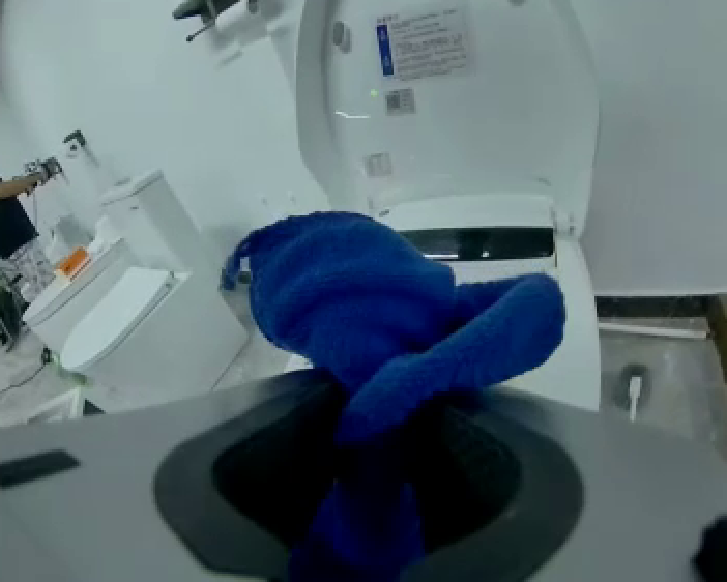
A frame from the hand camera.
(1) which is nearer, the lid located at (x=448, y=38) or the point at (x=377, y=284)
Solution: the point at (x=377, y=284)
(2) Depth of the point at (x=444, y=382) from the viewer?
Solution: about 88 mm
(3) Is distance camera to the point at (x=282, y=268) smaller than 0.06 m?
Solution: nope
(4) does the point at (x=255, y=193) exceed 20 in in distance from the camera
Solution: yep
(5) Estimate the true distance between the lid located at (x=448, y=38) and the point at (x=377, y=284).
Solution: about 430 mm
